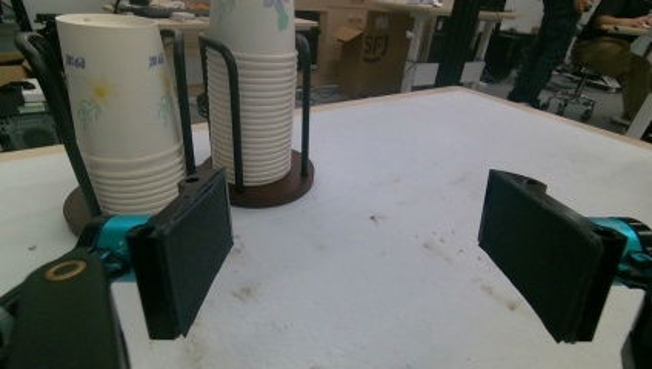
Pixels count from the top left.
> How far away does the nested rims at (254, 116) sit from the point where this was shot? Use a full sentence.
The nested rims at (254, 116) lie at roughly 10.3 inches from the camera.
> Find the real distance, not the image one, between the spot at pixel (153, 268) and the nested rims at (254, 116). Use a full sentence.
The estimated distance from the nested rims at (254, 116) to the spot at pixel (153, 268) is 8.2 inches.
> In three-dimensional space, how far apart are the spot at pixel (585, 243) and the spot at pixel (598, 189)? Use a full sentence.
The vector from the spot at pixel (585, 243) to the spot at pixel (598, 189) has a length of 15.6 inches.
> For the spot at pixel (22, 240) and the spot at pixel (153, 268), whose distance to the camera is larger? Use a full sentence.
Of the spot at pixel (22, 240) and the spot at pixel (153, 268), the more distant from the viewpoint is the spot at pixel (22, 240).
> How far away does the spot at pixel (405, 146) sit from the point where this was shot? Use a full sentence.
Relative to the camera, the spot at pixel (405, 146) sits at a depth of 16.8 inches.
> Depth ordering question: the spot at pixel (585, 243) in front of the spot at pixel (326, 188) relative to the camera?
Yes
> Say the depth of the spot at pixel (625, 192). Use a full sentence.
The depth of the spot at pixel (625, 192) is 14.5 inches.
> Please tell me the depth of the spot at pixel (598, 189) as seen from the camera. Use a full sentence.
The photo places the spot at pixel (598, 189) at a depth of 14.6 inches.
